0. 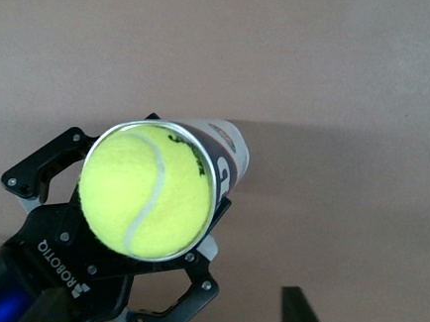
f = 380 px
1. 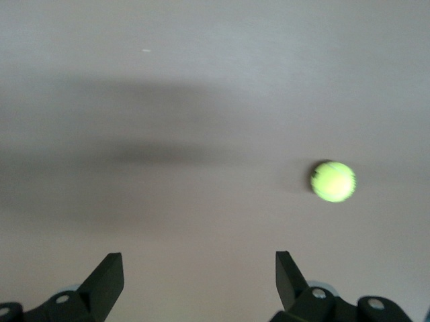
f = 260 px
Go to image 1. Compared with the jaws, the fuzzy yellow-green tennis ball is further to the right in the image.
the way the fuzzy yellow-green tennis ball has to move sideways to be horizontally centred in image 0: right.
